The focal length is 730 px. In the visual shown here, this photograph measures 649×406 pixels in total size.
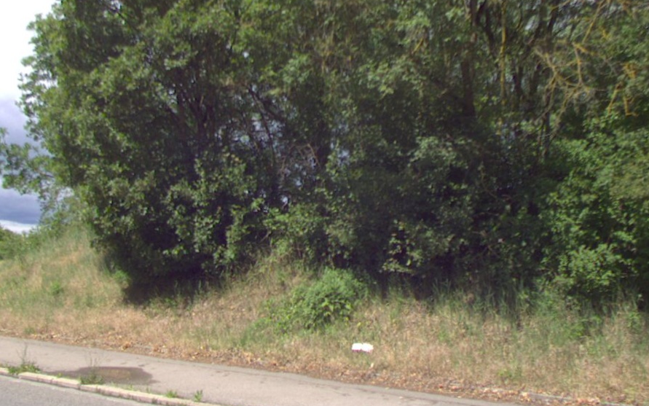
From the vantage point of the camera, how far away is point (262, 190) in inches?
524

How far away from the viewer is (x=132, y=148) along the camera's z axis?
12850 mm

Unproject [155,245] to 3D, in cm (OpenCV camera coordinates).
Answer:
(-315, 76, 1327)

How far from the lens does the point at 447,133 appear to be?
11721mm

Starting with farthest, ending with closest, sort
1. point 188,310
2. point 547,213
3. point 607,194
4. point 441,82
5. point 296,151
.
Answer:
point 296,151 > point 188,310 > point 441,82 > point 547,213 > point 607,194

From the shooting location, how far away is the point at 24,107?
21.4m

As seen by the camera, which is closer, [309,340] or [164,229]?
[309,340]

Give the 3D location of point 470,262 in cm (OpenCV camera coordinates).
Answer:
(202, 81, 1040)

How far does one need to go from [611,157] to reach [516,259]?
5.54ft

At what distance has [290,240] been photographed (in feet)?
43.1

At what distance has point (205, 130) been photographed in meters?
14.7

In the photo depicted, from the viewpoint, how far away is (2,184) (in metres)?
21.5

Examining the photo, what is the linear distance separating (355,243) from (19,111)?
1457cm

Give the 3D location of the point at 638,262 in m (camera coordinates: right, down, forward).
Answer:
(3.64, 0.70, 8.94)

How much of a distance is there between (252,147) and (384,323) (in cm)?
528

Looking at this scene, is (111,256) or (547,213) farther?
(111,256)

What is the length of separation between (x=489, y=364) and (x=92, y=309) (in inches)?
329

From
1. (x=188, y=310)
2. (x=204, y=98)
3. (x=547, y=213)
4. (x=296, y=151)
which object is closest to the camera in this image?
(x=547, y=213)

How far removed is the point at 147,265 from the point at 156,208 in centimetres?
114

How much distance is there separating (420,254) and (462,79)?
2.90 meters

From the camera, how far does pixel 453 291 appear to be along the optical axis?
1051 centimetres

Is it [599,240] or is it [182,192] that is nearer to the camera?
[599,240]

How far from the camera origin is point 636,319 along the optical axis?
8.79m
